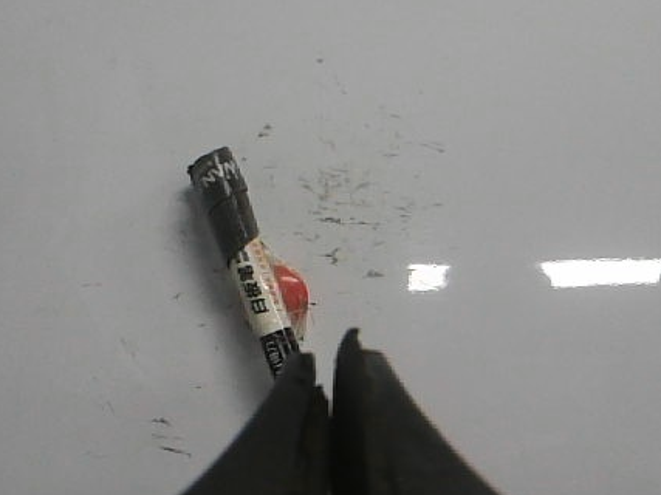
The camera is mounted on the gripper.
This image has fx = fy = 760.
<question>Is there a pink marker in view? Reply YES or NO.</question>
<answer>NO</answer>
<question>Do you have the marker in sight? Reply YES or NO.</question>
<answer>YES</answer>
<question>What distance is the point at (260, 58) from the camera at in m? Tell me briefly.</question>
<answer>0.346m or so.</answer>
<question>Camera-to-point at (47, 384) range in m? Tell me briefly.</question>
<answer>About 0.333m from the camera.</answer>
